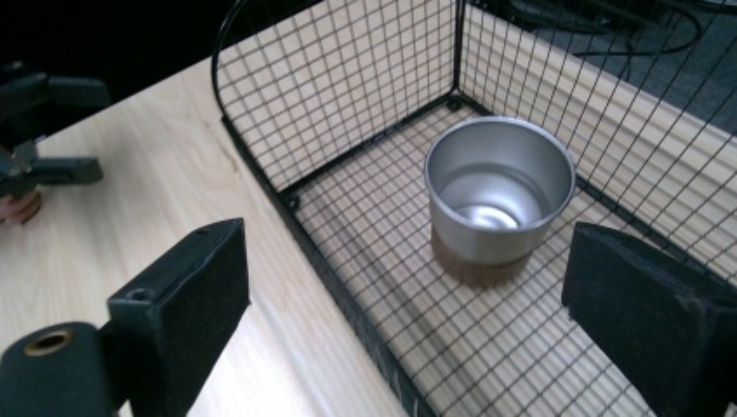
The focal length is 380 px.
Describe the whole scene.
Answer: A silver metal cup sits inside a black wire mesh basket on a light wood-grain surface. Dark gripper fingers frame the view at the lower left and lower right, and more dark mechanical parts show at the left edge. Black cables lie on a dark floor in the upper right background.
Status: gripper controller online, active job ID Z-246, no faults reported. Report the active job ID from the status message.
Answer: The active job ID is Z-246.
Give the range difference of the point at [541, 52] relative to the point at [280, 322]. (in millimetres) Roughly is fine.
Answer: 116
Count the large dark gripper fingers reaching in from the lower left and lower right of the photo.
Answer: There are two large dark gripper fingers.
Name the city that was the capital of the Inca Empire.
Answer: Cusco was the capital of the Inca Empire.
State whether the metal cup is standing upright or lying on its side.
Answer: The metal cup is standing upright.
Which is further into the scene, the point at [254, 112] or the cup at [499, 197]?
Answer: point at [254, 112]
